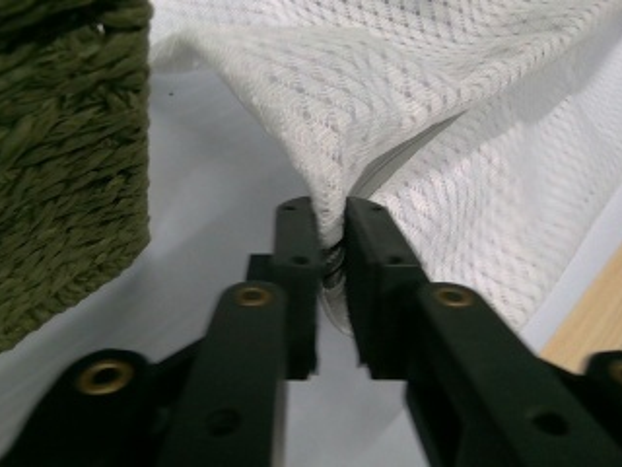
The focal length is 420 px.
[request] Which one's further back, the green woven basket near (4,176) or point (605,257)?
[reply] My answer is point (605,257).
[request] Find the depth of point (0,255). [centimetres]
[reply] Approximately 8 centimetres.
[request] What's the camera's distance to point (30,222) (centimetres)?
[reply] Depth: 7 centimetres.
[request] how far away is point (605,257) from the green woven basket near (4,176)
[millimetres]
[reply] They're about 242 millimetres apart.
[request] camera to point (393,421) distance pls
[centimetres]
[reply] 15 centimetres.
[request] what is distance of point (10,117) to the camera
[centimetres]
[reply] Roughly 5 centimetres from the viewpoint.
